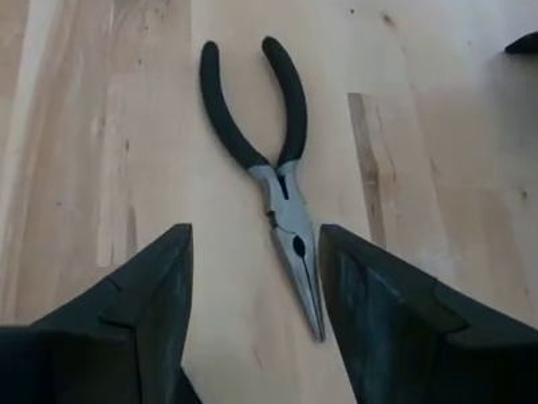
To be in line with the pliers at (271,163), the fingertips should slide 1.8 cm to the right.
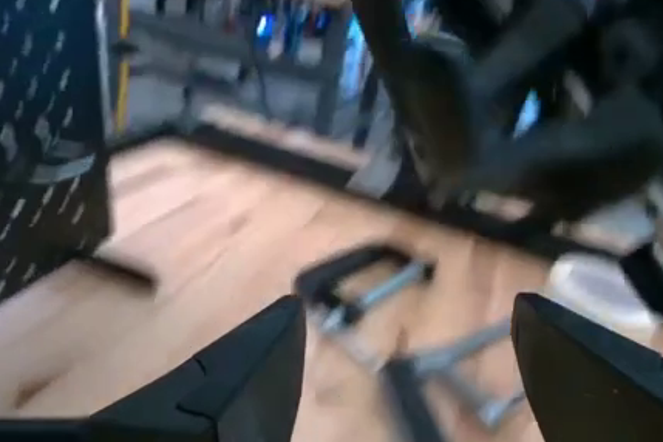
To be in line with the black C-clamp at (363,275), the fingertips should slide 1.6 cm to the left.
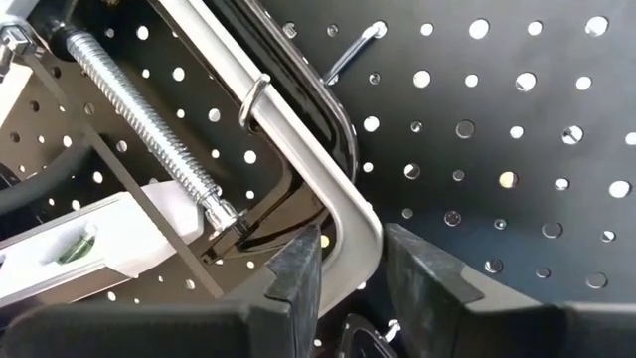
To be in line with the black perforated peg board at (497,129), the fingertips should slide 5.6 cm to the right.
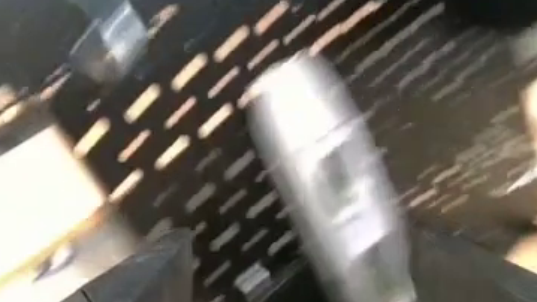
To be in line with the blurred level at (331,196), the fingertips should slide 2.5 cm to the right.
